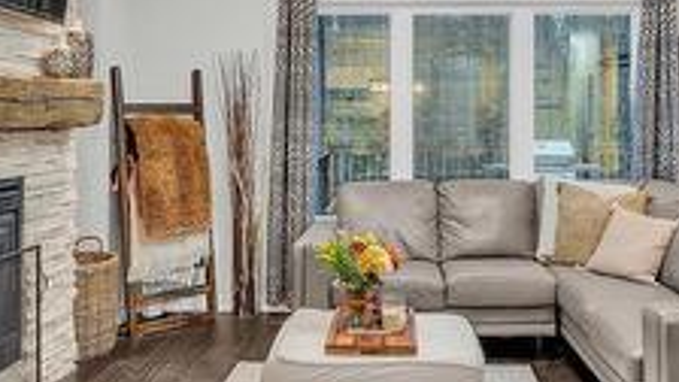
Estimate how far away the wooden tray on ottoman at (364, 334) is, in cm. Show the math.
Edges: (326, 331), (415, 330)
True span ≈ 32.1 cm
Apparent span = √((415 - 326)² + (331 - 330)²) = 89 px
Focal length ≈ 770 px
Depth = focal length × true span / apparent span = 770 × 32.1 / 89 = 277.7 cm
